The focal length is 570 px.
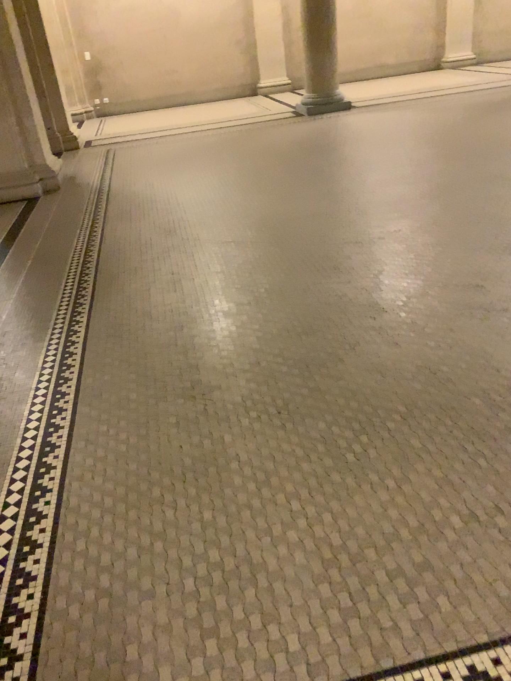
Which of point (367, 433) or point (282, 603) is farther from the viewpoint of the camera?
point (367, 433)

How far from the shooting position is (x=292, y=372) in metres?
2.45

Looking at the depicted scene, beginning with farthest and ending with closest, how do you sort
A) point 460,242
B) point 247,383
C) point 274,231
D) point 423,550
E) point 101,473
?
point 274,231, point 460,242, point 247,383, point 101,473, point 423,550

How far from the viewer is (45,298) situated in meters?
3.51

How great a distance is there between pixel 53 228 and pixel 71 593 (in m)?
3.80

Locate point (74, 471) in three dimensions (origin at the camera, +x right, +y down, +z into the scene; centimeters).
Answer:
(-65, 50, 205)

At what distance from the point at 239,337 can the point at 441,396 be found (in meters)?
1.02

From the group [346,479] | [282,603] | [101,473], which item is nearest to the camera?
[282,603]

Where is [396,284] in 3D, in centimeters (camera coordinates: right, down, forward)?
(78, -27, 310)

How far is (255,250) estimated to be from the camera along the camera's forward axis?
3.83m

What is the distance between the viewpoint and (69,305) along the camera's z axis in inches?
132

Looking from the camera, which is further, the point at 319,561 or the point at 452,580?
the point at 319,561

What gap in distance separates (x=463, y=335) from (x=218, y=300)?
4.35 ft

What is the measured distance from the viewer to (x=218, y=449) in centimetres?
205

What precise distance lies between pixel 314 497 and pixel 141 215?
3.63m

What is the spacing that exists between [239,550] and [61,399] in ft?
3.95

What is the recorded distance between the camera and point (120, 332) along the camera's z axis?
2.98 m

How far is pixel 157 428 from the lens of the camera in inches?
86.8

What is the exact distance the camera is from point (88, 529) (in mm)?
1784

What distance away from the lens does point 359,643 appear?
1.36 meters

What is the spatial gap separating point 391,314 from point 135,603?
183 cm

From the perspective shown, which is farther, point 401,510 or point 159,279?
point 159,279

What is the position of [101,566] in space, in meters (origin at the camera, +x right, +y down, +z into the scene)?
(-0.45, 0.68, 1.64)
